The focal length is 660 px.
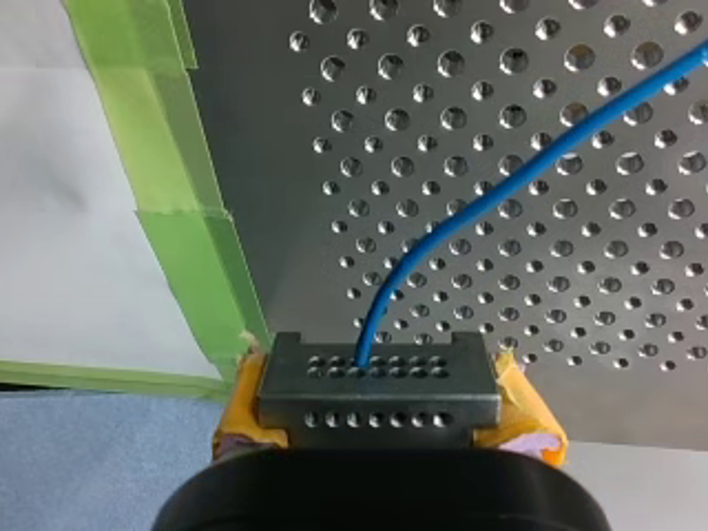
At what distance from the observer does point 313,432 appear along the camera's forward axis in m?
0.107

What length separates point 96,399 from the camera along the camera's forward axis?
438 millimetres

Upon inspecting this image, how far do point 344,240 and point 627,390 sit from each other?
0.523 feet

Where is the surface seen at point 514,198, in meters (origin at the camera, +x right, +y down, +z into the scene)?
(0.062, -0.026, 0.257)

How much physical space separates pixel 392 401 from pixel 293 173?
18.0 centimetres

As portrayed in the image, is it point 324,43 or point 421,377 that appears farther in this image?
point 324,43

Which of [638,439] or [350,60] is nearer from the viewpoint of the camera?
[350,60]

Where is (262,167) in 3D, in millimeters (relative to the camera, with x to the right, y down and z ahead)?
(-37, -40, 272)

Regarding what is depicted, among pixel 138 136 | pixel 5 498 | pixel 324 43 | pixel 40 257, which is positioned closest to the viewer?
pixel 324 43

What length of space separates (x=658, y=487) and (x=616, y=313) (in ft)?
0.500

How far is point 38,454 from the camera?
47.7 cm

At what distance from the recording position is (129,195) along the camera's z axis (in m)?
0.298

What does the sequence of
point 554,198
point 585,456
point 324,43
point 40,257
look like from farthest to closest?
point 585,456 > point 40,257 > point 554,198 > point 324,43

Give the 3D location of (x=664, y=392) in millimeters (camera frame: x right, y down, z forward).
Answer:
(150, 61, 319)

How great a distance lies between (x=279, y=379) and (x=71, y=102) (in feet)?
0.677

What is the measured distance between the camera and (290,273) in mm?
312

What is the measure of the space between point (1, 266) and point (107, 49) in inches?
6.41

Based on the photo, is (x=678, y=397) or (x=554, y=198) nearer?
(x=554, y=198)

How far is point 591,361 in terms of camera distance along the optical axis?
1.029 feet

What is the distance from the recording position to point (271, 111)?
0.253 m

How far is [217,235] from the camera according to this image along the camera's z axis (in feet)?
1.001

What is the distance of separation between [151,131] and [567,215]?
168mm

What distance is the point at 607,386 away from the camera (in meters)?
0.324
